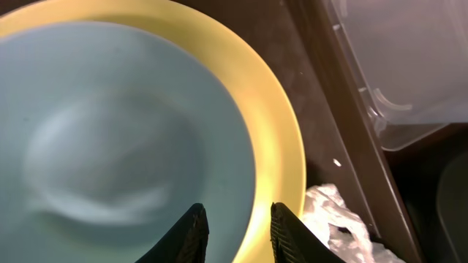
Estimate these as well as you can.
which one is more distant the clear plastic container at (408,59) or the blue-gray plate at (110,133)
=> the clear plastic container
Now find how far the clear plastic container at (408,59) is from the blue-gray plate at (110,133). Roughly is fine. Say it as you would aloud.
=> two hundred millimetres
